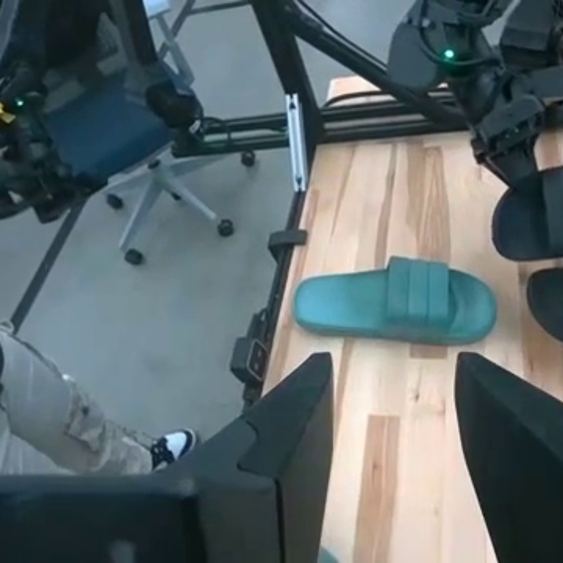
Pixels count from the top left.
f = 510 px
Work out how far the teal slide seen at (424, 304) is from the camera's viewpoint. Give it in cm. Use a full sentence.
In camera coordinates, the teal slide seen at (424, 304) has a depth of 60.2 centimetres.
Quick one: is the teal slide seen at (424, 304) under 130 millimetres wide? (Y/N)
Y
